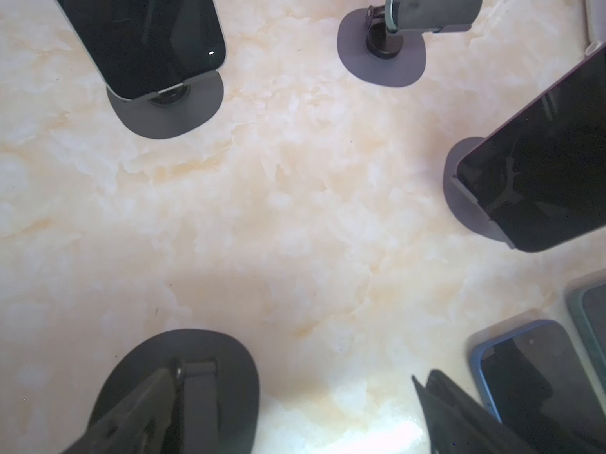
- Give the lateral move that would center the gripper on the grey stand near (155, 120). (in mm)
- Left by 102 millimetres
- Should the gripper go up or down in the onboard camera view so it's aimed squarely at the grey stand near (155, 120)?
- Up
- How much more must the gripper move forward for its fingers to be level with the grey stand near (155, 120), in mm?
- Roughly 152 millimetres
